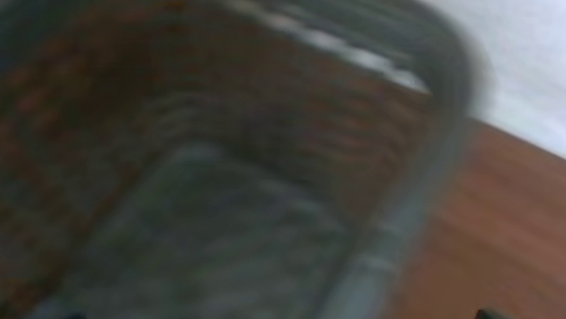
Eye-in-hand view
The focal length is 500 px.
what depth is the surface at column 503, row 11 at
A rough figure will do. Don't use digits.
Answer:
twenty inches
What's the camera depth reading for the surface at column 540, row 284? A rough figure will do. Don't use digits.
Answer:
twenty inches
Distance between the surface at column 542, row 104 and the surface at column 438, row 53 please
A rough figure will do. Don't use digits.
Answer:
thirteen inches
